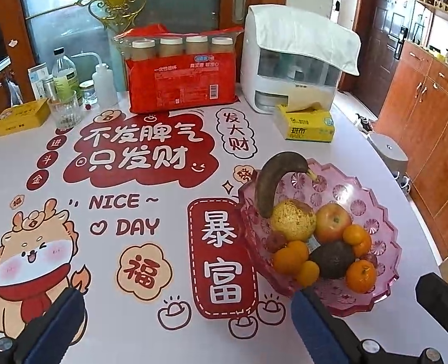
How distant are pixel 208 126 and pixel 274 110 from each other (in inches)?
7.55

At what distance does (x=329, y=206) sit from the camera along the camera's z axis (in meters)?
0.386

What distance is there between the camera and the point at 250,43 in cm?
58.6

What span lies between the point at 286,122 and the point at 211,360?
521mm

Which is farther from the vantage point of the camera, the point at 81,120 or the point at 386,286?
the point at 81,120

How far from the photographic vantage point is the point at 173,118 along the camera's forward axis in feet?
2.084

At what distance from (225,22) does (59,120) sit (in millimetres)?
549

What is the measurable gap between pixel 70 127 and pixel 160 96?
0.256 metres

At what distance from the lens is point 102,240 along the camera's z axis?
0.366m

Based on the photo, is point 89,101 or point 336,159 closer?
point 336,159

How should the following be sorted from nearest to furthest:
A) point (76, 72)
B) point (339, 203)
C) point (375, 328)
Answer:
point (375, 328) → point (339, 203) → point (76, 72)

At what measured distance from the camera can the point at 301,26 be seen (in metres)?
0.525

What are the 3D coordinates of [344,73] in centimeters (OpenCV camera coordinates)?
(159.7, -144.4, 288.9)

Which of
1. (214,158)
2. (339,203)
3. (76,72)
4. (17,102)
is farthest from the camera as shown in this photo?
(17,102)

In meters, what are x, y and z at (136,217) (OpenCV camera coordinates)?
(-0.144, 0.058, 0.404)

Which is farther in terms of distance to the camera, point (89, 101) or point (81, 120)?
point (89, 101)

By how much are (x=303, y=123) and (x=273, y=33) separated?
223mm

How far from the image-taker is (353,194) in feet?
1.404

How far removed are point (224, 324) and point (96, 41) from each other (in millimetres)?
822

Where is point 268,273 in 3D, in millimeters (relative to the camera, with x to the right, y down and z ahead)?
(54, 106, 285)

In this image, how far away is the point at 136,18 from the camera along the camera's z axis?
0.622 meters

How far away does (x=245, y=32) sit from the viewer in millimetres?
612

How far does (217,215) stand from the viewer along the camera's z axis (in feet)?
1.397
